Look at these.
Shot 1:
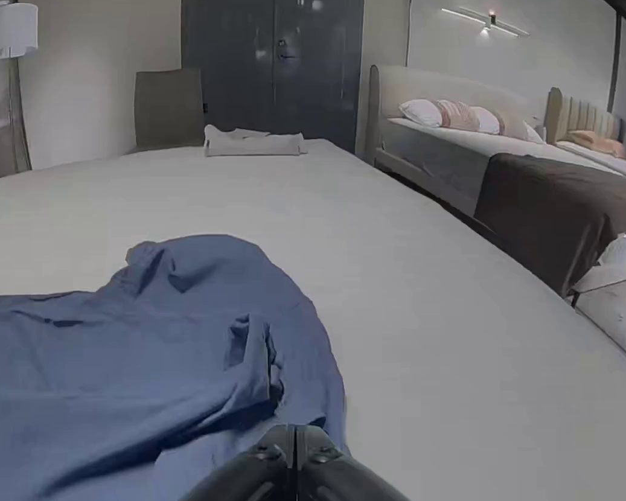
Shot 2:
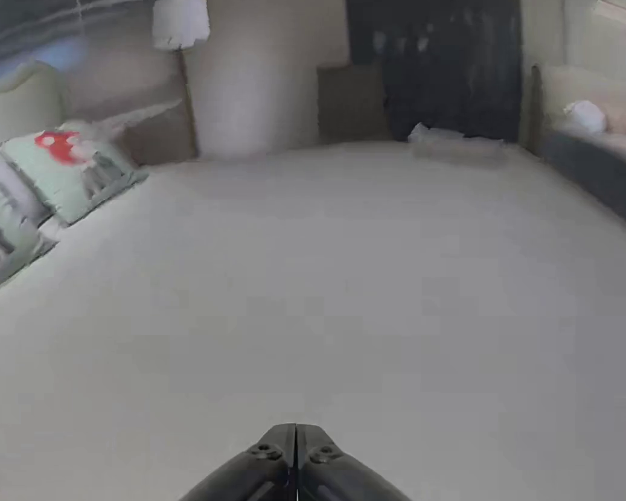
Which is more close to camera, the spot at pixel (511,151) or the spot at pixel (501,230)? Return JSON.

{"answer": "spot at pixel (501,230)"}

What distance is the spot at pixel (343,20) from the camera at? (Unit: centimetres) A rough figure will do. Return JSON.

{"answer_cm": 229}

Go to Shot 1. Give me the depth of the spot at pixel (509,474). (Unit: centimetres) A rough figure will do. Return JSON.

{"answer_cm": 18}

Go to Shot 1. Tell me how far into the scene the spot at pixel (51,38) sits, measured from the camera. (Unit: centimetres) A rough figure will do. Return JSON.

{"answer_cm": 179}

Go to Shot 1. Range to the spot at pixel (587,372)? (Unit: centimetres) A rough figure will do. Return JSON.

{"answer_cm": 27}

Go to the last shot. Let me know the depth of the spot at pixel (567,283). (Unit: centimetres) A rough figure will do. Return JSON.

{"answer_cm": 43}

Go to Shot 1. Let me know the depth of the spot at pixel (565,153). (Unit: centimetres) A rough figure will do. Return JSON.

{"answer_cm": 236}

